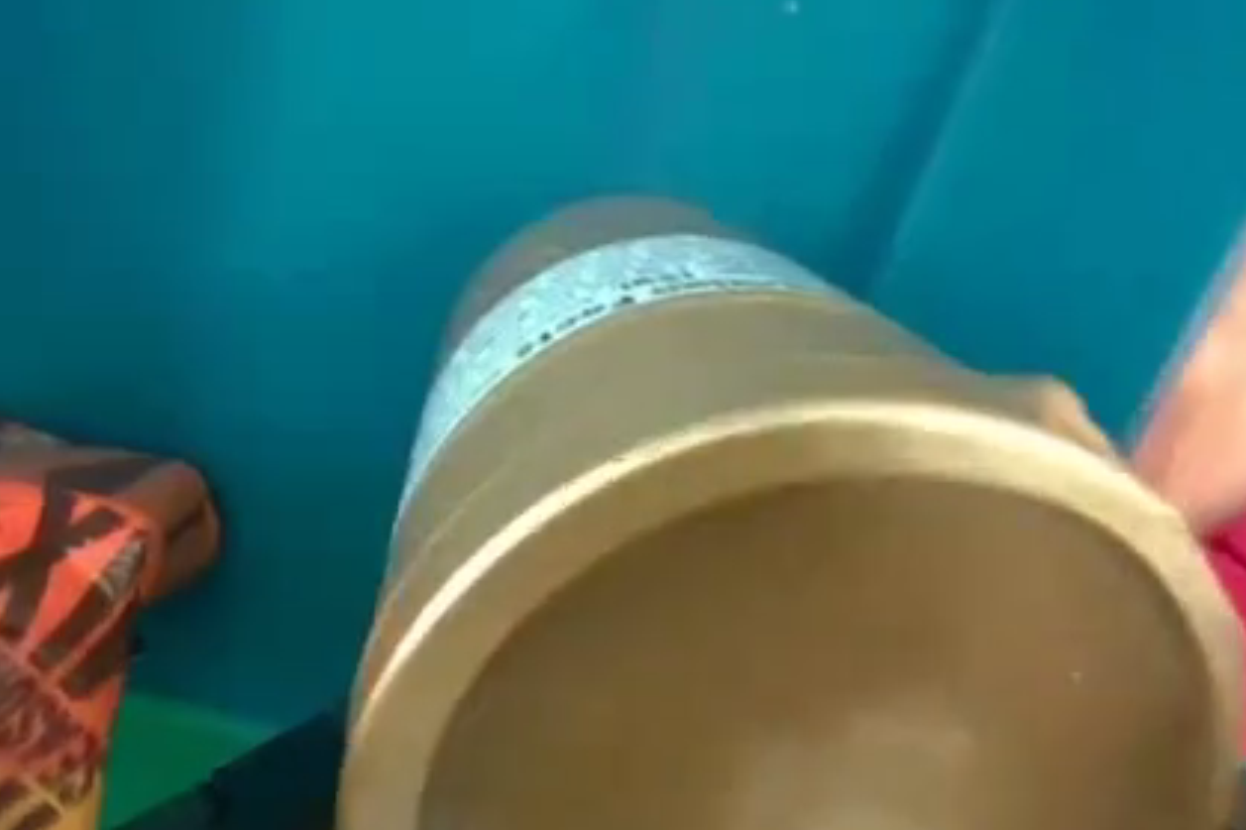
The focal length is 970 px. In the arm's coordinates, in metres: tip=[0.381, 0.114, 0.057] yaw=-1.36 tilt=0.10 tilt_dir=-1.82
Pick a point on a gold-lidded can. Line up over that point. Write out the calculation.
Gold-lidded can: pixel (801, 685)
Where the gripper would land: (710, 695)
Offset right in the picture: about -0.002 m
Offset up in the picture: about 0.024 m
Picture right, in the arm's axes = (cos(yaw), sin(yaw)) = (cos(-1.36), sin(-1.36)) = (0.209, -0.978)
Picture up, in the arm's axes = (-sin(yaw), cos(yaw)) = (0.978, 0.209)
Move = offset right * picture right + offset up * picture up = -0.002 * (0.209, -0.978) + 0.024 * (0.978, 0.209) = (0.023, 0.007) m
Target = tip + move = (0.381, 0.114) + (0.023, 0.007) = (0.404, 0.121) m
Distance to move = sqrt(0.023^2 + 0.007^2) = 0.024 m
Lined up to begin with (within 0.02 m)? 0.024 >= 0.02, so no
